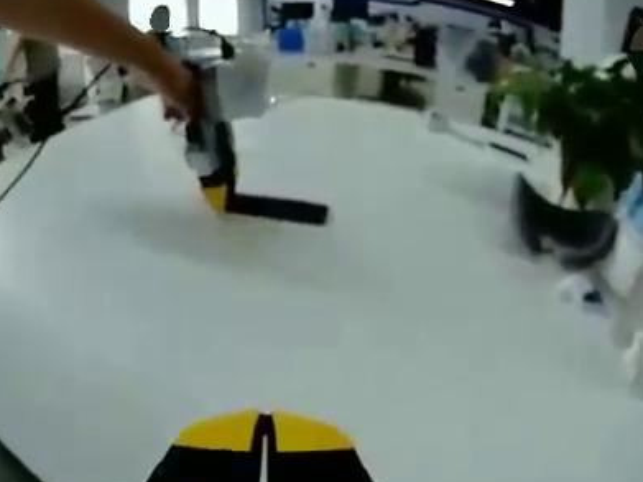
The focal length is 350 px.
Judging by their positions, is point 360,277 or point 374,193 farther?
point 374,193

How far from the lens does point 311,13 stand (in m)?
4.65

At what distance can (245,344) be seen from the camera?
0.894 feet

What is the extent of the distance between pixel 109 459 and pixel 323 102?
3.436 feet

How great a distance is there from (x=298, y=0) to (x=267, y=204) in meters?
5.83

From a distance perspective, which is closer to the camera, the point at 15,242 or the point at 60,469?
the point at 60,469

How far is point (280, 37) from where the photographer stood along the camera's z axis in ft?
10.23

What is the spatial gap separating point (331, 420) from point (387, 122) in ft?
2.69

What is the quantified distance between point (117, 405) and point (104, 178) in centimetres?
44.6

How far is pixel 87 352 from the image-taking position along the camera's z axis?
235 millimetres

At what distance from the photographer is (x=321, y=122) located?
32.53 inches

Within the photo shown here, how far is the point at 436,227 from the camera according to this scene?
0.46 meters

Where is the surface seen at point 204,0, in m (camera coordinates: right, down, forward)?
(-1.747, -4.023, 4.533)

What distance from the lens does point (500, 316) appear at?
1.062ft

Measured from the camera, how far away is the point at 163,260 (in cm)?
34.8

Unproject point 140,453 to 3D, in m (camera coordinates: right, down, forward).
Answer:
(-0.115, 0.144, 0.178)

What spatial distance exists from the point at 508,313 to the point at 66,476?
0.42 meters

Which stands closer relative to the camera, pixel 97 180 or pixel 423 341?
pixel 423 341

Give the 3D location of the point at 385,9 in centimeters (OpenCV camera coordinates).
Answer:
(118.2, -366.6, 462.2)

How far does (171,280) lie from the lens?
324 millimetres

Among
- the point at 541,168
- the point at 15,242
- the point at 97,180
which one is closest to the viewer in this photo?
the point at 15,242

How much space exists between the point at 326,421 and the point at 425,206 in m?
0.36

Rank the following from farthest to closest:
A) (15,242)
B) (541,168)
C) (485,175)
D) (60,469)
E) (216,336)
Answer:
(541,168), (485,175), (15,242), (216,336), (60,469)
